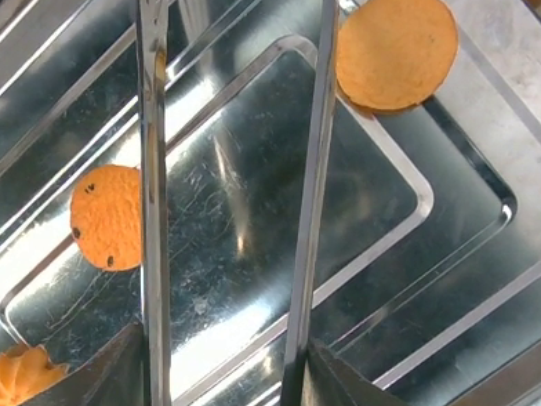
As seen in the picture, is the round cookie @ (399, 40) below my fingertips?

no

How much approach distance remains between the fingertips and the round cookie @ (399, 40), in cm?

10.8 cm

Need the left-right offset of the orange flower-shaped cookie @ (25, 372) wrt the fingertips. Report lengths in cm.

left 8.9 cm

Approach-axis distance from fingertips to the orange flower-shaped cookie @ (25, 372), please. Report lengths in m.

0.040 m

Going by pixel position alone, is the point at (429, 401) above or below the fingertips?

below

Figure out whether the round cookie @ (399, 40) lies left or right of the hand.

right

